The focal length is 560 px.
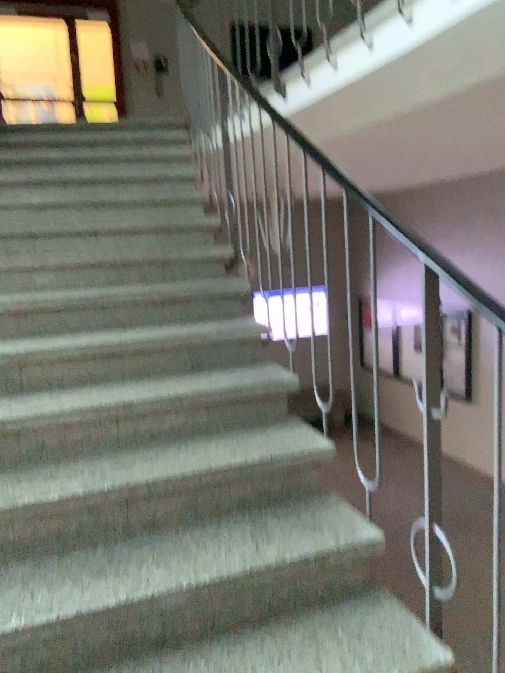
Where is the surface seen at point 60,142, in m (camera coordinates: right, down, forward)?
(-1.43, -1.40, 4.20)

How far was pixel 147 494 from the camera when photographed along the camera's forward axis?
5.39ft

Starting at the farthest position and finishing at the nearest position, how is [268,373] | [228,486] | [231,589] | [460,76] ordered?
[460,76] → [268,373] → [228,486] → [231,589]

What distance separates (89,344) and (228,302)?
2.38 feet

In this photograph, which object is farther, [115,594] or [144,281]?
[144,281]

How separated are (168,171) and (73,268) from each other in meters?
1.31

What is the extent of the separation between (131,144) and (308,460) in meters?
3.10

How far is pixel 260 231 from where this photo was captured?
246 centimetres

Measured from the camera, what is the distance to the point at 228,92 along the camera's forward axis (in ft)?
9.39

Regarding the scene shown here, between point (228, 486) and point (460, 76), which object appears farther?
point (460, 76)

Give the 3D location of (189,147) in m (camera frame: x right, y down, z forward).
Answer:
(-0.45, -1.33, 4.09)

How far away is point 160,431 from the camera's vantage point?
1.91 metres

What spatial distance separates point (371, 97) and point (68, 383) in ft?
6.70

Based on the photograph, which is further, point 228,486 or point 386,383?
point 228,486

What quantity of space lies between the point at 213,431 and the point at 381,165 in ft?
10.1

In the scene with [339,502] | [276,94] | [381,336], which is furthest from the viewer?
[276,94]

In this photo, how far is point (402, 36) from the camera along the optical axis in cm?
246

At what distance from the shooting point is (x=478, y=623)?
418 centimetres

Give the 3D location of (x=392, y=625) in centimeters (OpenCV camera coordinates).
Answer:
(36, 76, 144)

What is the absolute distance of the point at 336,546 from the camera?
1.52 metres

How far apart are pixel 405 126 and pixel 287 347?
1698 mm

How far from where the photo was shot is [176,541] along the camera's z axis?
1.61m

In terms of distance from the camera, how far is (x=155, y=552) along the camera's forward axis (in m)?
1.55
